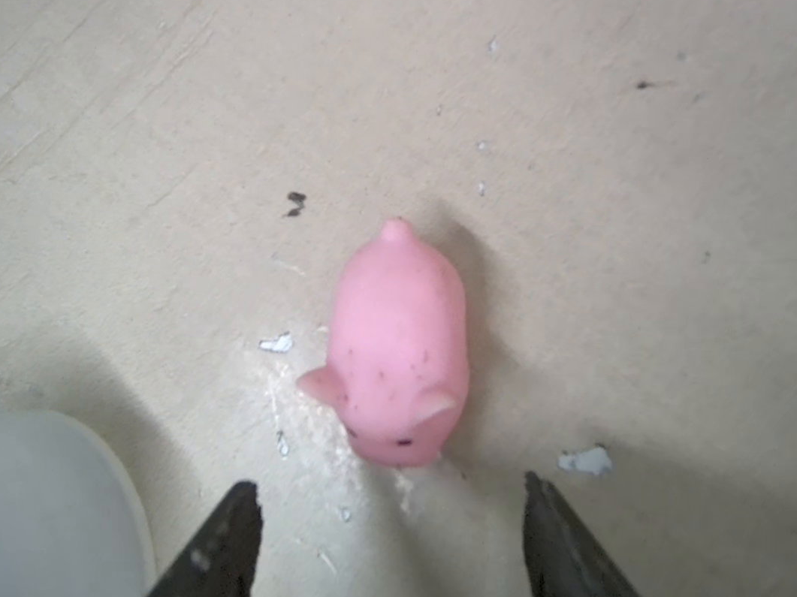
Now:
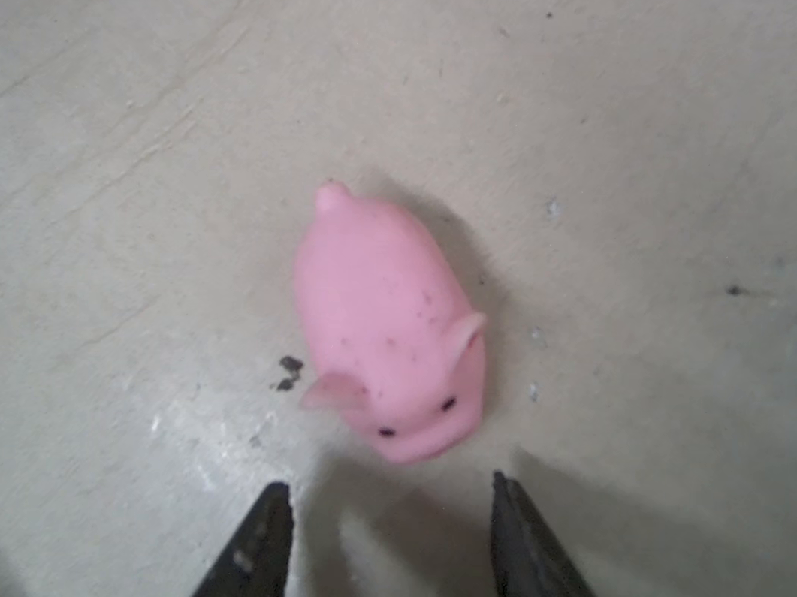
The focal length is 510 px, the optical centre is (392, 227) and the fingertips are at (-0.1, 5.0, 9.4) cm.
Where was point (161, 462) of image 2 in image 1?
[208, 282]
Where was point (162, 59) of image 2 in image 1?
out of view
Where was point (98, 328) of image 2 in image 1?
[156, 194]
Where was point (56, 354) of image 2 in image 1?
[128, 218]
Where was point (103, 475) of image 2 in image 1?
[169, 296]
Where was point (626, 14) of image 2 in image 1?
out of view
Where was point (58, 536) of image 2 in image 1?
[142, 342]
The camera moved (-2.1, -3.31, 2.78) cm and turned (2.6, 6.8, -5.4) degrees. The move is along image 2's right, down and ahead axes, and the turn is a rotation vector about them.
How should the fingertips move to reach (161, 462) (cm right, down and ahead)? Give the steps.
In image 1: (208, 282)
Lens distortion: small
Without the rotation = (208, 282) rotated by (-2.6, -6.8, 5.4) degrees = (129, 287)
Parallax in y = 287 - 462 = -175 px
Pixels from centre = 287 - 227 = 60 px
Depth = (focal length * move down - pixels from centre * move ahead) / parallax = (510 * (-3.31) - 60 * 2.78) / (-175) = (-1688.1 - 166.8) / (-175) = -1854.9 / (-175) = 10.6 cm
Right of the camera: about -4.8 cm
Down from the camera: about 4.6 cm
Offset = (right, down, depth) - fingertips = (-4.8, 4.6, 10.6) - (-0.1, 5.0, 9.4) = (-4.7, -0.4, 1.2) cm
Is that point where the fingertips would close? maybe
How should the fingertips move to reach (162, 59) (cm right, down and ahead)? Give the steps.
In image 1: out of view, so can't triangulate
Depth: about 13.8 cm
Right of the camera: about -6.2 cm
Down from the camera: about -4.3 cm
Offset = (right, down, depth) - fingertips = (-6.2, -4.3, 13.8) - (-0.1, 5.0, 9.4) = (-6.1, -9.3, 4.4) cm
Is that point where the fingertips would close? no
